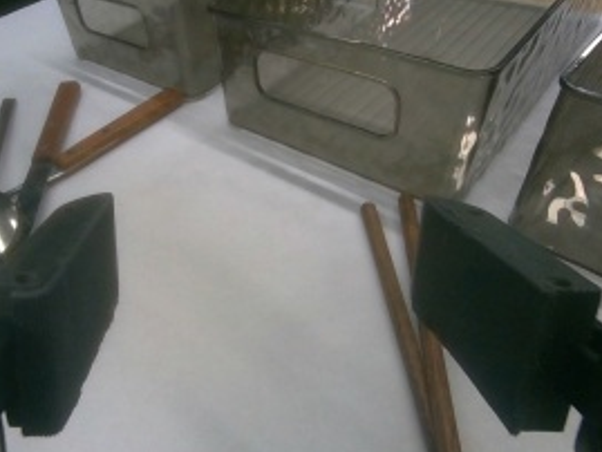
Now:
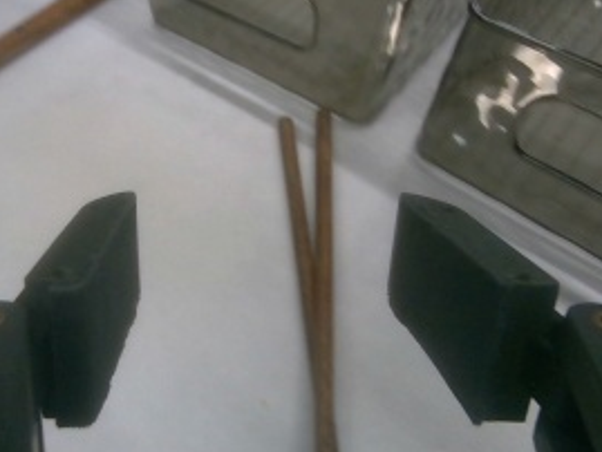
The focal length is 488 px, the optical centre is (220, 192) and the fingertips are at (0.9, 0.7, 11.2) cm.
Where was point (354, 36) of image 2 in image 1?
[437, 122]
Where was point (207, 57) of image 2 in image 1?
[282, 151]
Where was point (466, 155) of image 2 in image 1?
[568, 234]
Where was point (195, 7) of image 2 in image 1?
[273, 105]
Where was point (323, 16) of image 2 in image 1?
[405, 104]
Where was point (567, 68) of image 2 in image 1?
out of view
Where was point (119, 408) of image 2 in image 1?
out of view
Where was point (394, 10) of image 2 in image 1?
[478, 94]
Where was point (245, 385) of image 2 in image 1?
out of view
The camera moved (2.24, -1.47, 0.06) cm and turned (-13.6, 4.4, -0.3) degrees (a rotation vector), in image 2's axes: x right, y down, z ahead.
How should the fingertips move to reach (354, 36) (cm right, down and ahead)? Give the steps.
Same point in image 1: (437, 122)
Lens distortion: small
With the camera's turn undone = (437, 122) rotated by (13.6, -4.4, 0.3) degrees = (406, 3)
Disparity in x = 406 - 354 = 52 px
Pixels from centre = 406 - 220 = 186 px
Depth = (focal length * move right - pixels from centre * move ahead) / disparity = (488 * 2.24 - 186 * 0.06) / 52 = (1093.12 - 11.16) / 52 = 1081.96 / 52 = 20.8 cm
Right of the camera = (x - centre x) * depth / focal length = (354 - 220) * 20.8 / 488 = 5.7 cm
Down from the camera = (y - centre y) * depth / focal length = (36 - 192) * 20.8 / 488 = -6.6 cm
From the fingertips = (right, down, depth) - fingertips = (5.7, -6.6, 20.8) - (0.9, 0.7, 11.2) = (4.8, -7.3, 9.6) cm
Between the fingers? no
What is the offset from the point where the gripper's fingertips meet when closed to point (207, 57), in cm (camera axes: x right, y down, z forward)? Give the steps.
Same point in image 1: (282, 151)
Lens distortion: small
With the camera's turn undone = (282, 151) rotated by (13.6, -4.4, 0.3) degrees = (247, 31)
Disparity in x = 247 - 207 = 40 px
Pixels from centre = 247 - 220 = 27 px
Depth = (focal length * move right - pixels from centre * move ahead) / disparity = (488 * 2.24 - 27 * 0.06) / 40 = (1093.12 - 1.62) / 40 = 1091.5 / 40 = 27.3 cm
Right of the camera = (x - centre x) * depth / focal length = (207 - 220) * 27.3 / 488 = -0.7 cm
Down from the camera = (y - centre y) * depth / focal length = (57 - 192) * 27.3 / 488 = -7.6 cm
From the fingertips = (right, down, depth) - fingertips = (-0.7, -7.6, 27.3) - (0.9, 0.7, 11.2) = (-1.6, -8.3, 16.1) cm
Between the fingers? no
